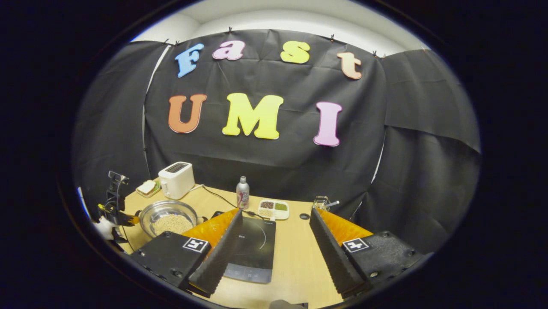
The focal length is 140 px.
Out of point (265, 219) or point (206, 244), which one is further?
point (265, 219)

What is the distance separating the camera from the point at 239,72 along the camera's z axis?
2.486 ft

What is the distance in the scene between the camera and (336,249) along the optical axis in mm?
64

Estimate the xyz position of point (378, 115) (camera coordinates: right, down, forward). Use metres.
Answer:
(0.755, -0.343, 0.752)

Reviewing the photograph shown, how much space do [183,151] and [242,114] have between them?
527mm

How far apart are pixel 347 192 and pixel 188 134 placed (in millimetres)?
1230

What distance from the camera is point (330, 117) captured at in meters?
0.79

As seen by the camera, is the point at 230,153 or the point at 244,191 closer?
the point at 244,191

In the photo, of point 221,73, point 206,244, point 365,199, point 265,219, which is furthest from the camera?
point 365,199

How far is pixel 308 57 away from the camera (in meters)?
0.73

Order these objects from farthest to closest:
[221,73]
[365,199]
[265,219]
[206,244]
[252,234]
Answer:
[365,199] → [221,73] → [265,219] → [252,234] → [206,244]

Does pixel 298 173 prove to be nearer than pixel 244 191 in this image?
No

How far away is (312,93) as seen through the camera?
0.78 metres

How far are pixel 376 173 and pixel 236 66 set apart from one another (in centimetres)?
133.1

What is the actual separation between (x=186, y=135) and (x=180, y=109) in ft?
0.76

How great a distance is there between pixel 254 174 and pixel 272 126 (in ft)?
1.18

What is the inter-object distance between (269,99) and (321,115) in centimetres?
34.1

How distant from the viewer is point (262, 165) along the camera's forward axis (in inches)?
34.09

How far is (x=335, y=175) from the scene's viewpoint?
0.86m

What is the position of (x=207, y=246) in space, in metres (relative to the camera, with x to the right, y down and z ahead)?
(-0.042, 0.064, 0.062)

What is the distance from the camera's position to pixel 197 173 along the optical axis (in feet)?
2.90

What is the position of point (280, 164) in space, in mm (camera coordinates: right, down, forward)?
(34, 49, 861)

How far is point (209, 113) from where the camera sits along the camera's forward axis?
803 millimetres
